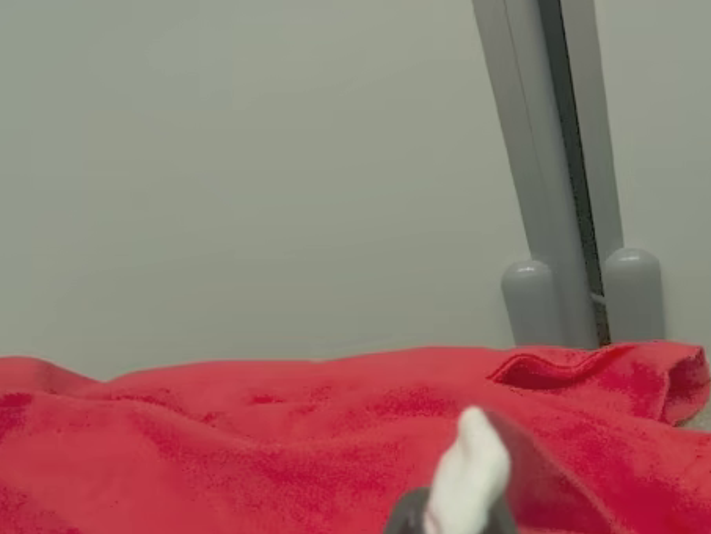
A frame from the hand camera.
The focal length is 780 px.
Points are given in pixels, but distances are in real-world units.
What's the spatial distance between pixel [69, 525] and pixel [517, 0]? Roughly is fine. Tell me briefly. About 41 cm, straight-line.
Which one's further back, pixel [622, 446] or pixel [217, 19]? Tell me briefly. Pixel [217, 19], by depth.
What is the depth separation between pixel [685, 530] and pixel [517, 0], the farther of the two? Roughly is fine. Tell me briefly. Close to 35 cm.
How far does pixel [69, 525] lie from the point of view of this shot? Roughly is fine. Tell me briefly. I'd say 20 cm.
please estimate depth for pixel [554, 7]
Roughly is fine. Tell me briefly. It's 50 cm away.
